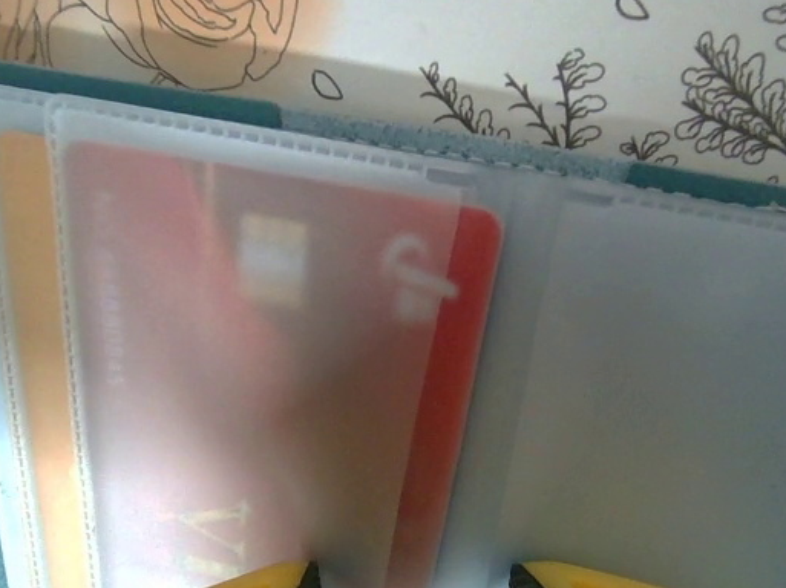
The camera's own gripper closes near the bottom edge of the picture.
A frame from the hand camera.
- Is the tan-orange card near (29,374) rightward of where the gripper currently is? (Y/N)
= N
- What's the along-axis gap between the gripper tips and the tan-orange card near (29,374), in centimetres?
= 1.0
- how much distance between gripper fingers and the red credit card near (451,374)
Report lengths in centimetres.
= 3.8
